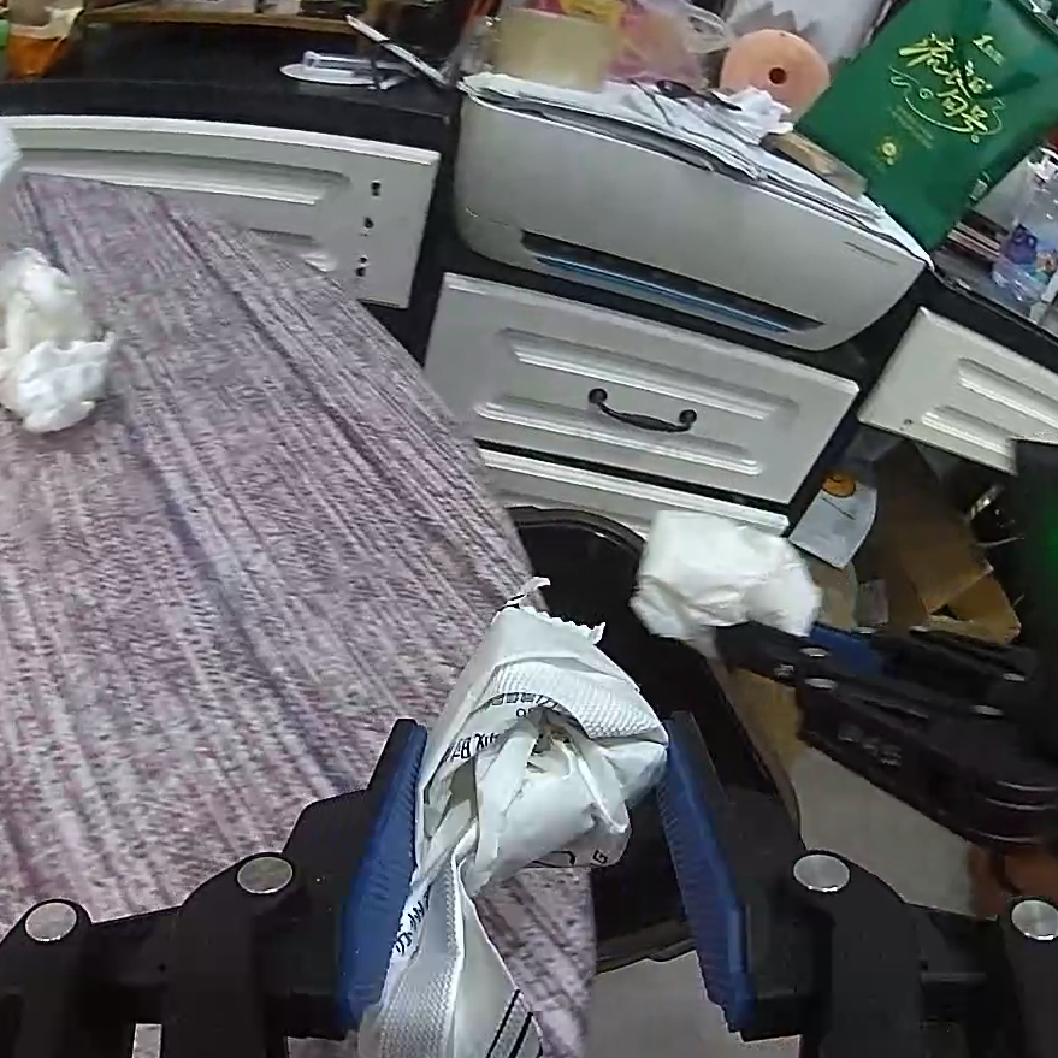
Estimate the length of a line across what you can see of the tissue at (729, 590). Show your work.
Physical span ≈ 7.0 cm
Endpoints: (640, 558), (815, 621)
Span in the image = √((815 - 640)² + (621 - 558)²) = 186 px
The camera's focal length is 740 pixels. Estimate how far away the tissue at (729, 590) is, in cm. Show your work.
Distance from the camera = focal length · physical span / span in the image = 740 · 7.0 / 186 = 27.8 cm
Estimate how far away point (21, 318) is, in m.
0.21
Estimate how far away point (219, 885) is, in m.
0.07
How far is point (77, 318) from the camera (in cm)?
22.3
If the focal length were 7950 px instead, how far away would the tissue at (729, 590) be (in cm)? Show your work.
Distance from the camera = focal length · physical span / span in the image = 7950 · 7.0 / 186 = 299.2 cm
